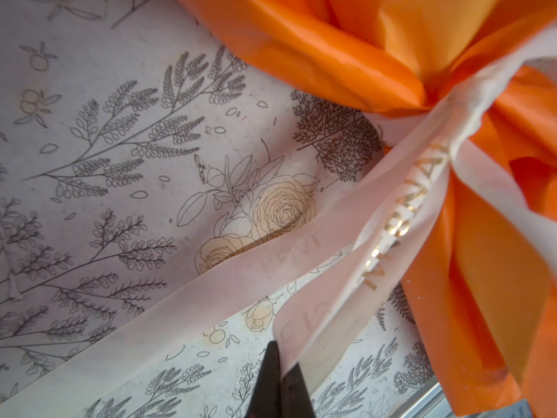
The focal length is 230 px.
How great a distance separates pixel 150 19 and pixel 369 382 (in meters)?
0.242

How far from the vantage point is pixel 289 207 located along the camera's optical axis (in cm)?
13.2

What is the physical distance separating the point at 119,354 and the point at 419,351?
206 millimetres

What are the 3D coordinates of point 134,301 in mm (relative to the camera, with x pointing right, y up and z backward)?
(-72, -43, -116)

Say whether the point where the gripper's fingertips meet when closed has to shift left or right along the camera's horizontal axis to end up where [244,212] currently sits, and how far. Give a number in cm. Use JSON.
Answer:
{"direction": "left", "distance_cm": 1.8}

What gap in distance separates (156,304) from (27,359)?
0.059 meters

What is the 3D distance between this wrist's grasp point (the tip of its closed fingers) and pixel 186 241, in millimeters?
67

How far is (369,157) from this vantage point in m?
0.142

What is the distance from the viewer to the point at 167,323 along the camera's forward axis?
12.2 cm

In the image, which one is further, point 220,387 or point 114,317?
point 220,387

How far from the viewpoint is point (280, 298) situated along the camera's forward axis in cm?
13.8

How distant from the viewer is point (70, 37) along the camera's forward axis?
0.318 feet

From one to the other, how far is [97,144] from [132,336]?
89 millimetres

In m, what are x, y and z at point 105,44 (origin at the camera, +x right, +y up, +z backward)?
(-0.072, 0.064, -0.100)

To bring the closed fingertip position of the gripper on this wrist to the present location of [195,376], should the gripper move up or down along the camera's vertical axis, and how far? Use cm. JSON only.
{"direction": "down", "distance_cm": 3.5}

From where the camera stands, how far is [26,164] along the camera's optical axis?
3.86 inches

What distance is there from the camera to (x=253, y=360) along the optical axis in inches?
5.48

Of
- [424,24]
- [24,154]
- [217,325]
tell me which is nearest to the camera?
[424,24]

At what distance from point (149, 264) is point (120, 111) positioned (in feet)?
0.220

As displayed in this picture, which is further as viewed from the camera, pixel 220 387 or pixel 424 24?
pixel 220 387

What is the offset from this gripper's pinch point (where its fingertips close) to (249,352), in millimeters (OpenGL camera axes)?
(-17, -26, -46)

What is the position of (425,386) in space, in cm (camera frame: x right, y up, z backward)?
(12.3, -13.9, -18.8)

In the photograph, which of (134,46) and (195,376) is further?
(195,376)

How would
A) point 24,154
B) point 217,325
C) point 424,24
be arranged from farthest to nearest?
point 217,325, point 24,154, point 424,24

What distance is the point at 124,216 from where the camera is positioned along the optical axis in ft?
0.362

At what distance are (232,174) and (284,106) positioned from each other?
1.70 inches

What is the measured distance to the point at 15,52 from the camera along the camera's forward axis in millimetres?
93
